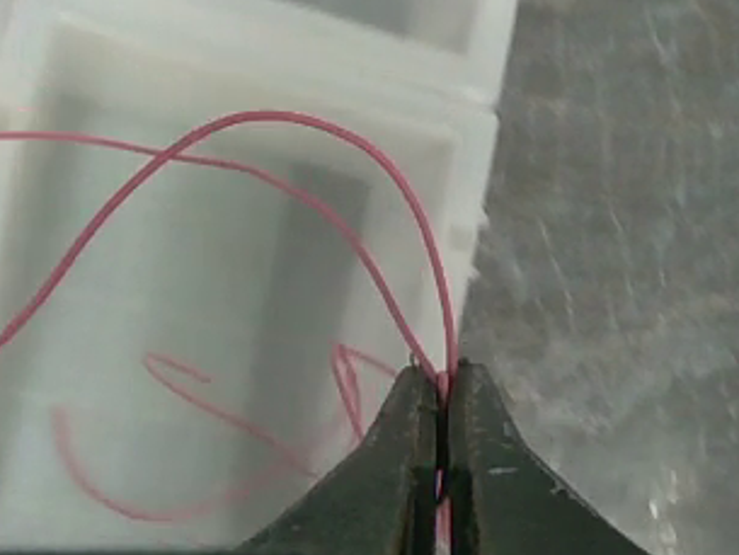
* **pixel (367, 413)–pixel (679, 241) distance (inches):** 5.5
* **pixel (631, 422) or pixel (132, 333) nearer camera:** pixel (132, 333)
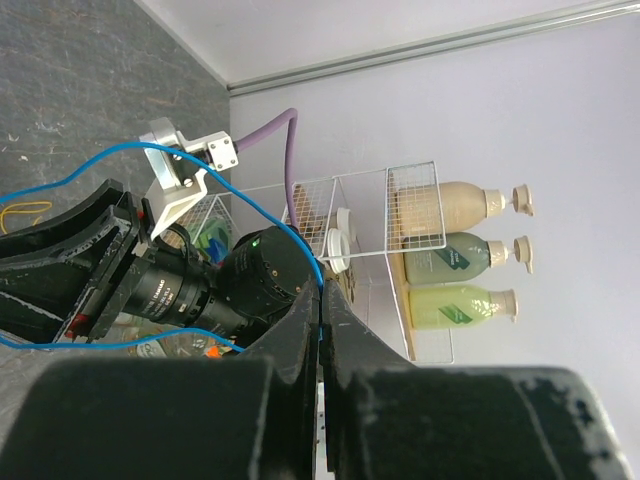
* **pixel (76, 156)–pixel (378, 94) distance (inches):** 25.8
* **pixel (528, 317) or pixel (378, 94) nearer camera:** pixel (528, 317)
